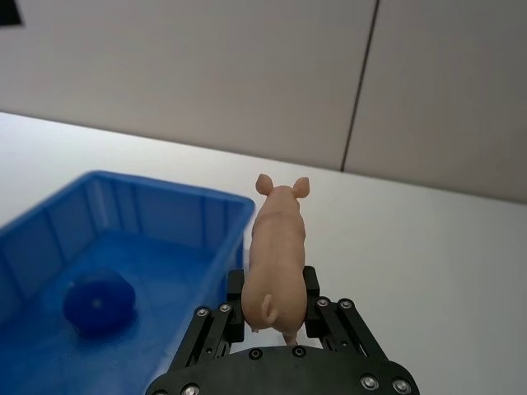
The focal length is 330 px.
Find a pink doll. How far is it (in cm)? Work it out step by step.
Position in the image: (277, 242)
Edge pixels: (249, 257), (304, 261)
Span in pixels = sqrt((304 - 249)^2 + (261 - 257)^2) = 55 px
Actual span: about 2.8 cm
Distance = focal length * actual span / span in pixels = 330 * 2.8 / 55 = 16.8 cm
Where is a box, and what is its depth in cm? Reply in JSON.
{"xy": [164, 185], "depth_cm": 31.5}
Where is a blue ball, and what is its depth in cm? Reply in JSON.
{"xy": [99, 300], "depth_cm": 24.9}
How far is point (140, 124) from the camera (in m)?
0.584
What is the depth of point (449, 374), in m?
0.251
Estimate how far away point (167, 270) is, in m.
0.321
